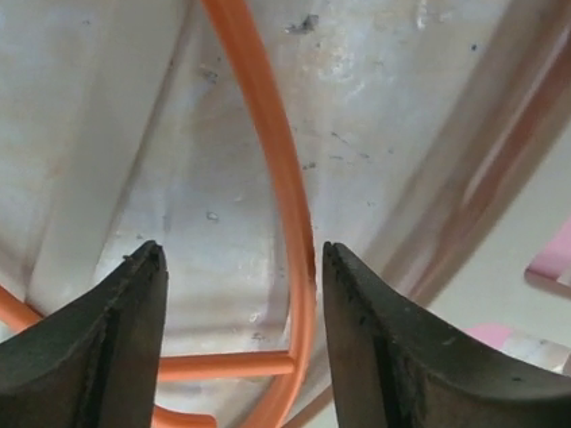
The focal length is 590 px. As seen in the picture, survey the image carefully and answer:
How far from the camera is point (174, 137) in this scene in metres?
0.137

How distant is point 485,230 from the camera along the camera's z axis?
0.142 metres

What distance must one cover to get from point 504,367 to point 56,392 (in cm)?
5.2

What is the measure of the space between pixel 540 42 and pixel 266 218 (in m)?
0.080

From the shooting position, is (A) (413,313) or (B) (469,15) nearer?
(A) (413,313)

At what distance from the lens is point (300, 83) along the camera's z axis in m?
0.134

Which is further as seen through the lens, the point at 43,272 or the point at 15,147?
the point at 43,272

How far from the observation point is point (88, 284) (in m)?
0.159

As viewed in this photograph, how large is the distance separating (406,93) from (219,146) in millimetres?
47

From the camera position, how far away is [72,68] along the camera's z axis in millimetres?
122

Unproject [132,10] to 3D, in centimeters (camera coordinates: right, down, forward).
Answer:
(-3.2, -4.2, 11.7)

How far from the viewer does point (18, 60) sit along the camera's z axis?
0.118 m

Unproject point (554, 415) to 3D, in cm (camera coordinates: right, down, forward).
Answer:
(1.8, 1.4, 4.2)

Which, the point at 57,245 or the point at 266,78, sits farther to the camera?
the point at 57,245

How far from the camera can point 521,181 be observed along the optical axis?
13.5cm

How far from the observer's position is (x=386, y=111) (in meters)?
0.144

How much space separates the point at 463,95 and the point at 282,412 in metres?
0.110
